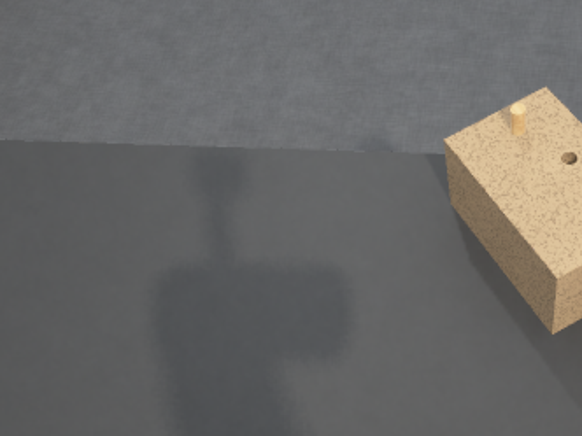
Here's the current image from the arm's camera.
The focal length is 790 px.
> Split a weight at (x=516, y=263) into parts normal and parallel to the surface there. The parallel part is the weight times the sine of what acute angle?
About 90 deg
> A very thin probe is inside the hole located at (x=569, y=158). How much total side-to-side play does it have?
About 10 mm
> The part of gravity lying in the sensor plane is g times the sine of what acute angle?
About 38 deg
